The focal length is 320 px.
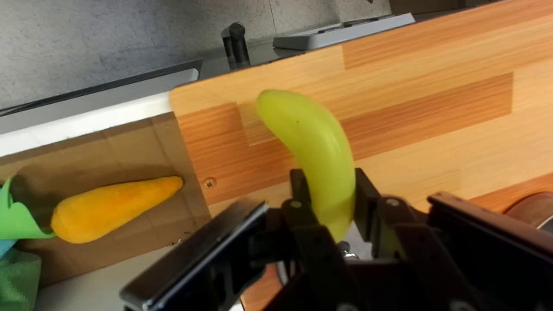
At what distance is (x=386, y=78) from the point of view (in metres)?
0.197

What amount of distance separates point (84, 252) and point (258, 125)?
243 mm

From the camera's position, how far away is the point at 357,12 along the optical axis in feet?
2.369

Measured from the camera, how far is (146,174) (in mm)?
279

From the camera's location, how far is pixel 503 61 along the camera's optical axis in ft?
0.682

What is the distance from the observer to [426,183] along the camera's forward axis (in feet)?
0.752

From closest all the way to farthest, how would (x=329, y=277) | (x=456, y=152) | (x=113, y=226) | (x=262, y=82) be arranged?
(x=329, y=277) → (x=262, y=82) → (x=456, y=152) → (x=113, y=226)

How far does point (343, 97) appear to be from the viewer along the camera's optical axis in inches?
7.69

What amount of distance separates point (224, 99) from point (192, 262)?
4.33 inches

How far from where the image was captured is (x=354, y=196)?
0.144 m

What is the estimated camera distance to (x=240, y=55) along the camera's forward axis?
12.76 inches

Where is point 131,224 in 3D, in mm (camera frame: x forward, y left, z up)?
(306, 140, -66)

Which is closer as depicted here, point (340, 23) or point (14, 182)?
point (14, 182)

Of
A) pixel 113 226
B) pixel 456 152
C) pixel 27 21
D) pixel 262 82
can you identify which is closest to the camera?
pixel 262 82

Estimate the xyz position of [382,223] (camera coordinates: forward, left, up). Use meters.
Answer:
(0.110, -0.037, -0.023)

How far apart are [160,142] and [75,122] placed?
2.80 inches

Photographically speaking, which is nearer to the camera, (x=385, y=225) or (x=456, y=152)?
(x=385, y=225)

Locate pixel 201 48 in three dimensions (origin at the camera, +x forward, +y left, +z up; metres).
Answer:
(0.676, 0.161, 0.231)

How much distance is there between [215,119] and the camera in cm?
18.5

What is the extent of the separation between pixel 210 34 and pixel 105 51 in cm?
21.5

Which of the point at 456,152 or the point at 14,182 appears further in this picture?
the point at 14,182

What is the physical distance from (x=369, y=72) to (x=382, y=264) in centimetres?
13.1

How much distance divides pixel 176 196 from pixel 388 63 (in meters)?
0.214
